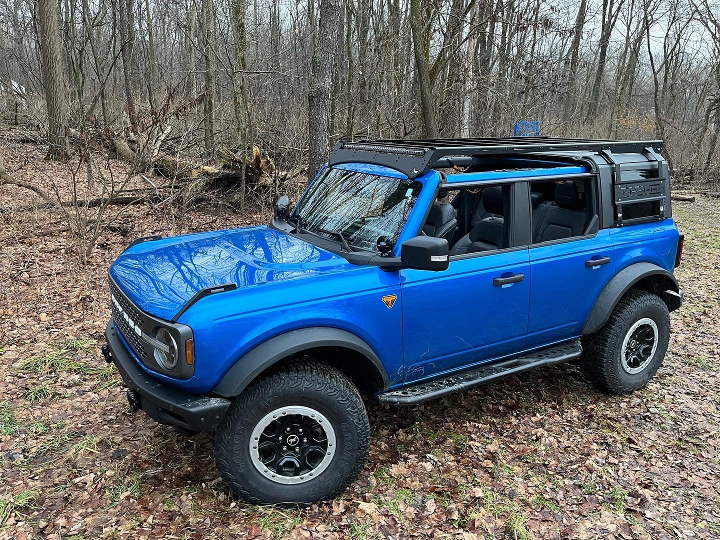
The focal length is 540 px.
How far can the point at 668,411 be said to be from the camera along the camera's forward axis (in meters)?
4.52

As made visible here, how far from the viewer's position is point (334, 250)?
365 centimetres

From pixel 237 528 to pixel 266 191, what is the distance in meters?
7.27

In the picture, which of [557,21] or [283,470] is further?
[557,21]

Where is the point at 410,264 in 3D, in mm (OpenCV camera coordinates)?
(296, -33, 3174)

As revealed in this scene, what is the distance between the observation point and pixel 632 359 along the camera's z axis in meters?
4.72

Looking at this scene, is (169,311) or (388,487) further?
(388,487)

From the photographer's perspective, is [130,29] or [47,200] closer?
[47,200]

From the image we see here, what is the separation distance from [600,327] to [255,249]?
279 cm

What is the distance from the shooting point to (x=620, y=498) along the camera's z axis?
137 inches

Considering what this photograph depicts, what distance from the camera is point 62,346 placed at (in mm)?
5188

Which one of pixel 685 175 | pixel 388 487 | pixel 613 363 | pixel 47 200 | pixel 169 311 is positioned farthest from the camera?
pixel 685 175

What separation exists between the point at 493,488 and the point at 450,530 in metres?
0.50

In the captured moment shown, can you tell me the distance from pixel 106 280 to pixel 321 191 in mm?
3780

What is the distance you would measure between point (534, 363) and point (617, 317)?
96cm

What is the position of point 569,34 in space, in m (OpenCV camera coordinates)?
(4.48, -5.05, 11.66)

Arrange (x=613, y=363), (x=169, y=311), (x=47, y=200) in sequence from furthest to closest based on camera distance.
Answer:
(x=47, y=200)
(x=613, y=363)
(x=169, y=311)

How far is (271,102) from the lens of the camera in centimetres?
1295

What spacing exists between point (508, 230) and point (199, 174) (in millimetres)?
6887

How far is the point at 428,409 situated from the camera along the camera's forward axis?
444 cm

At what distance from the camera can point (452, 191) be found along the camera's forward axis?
150 inches

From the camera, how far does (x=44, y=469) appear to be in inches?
140

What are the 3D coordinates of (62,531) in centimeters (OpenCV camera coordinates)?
(-165, 145, 303)
